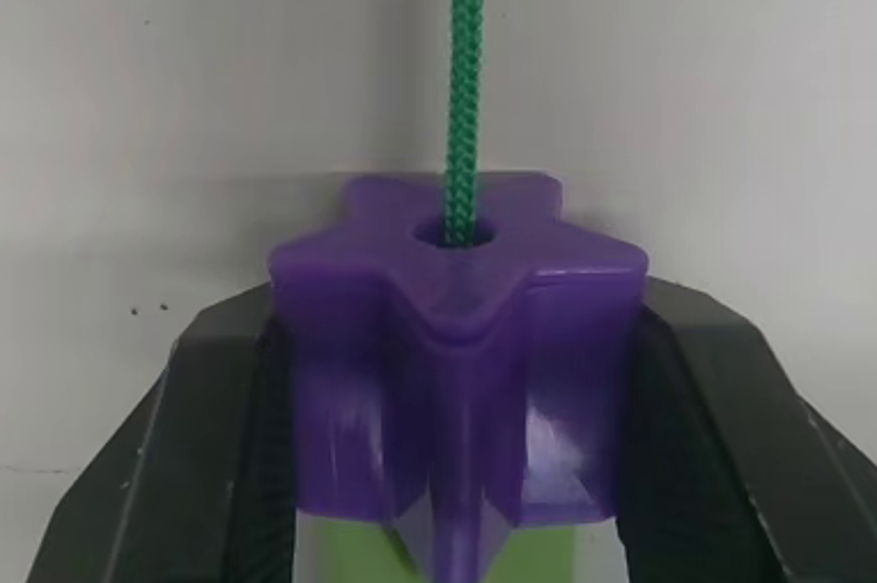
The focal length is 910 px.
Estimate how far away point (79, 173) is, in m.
0.102
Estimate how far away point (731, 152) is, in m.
0.095
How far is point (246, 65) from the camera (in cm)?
9.6
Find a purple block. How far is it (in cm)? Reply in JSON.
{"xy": [458, 372], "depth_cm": 7.3}
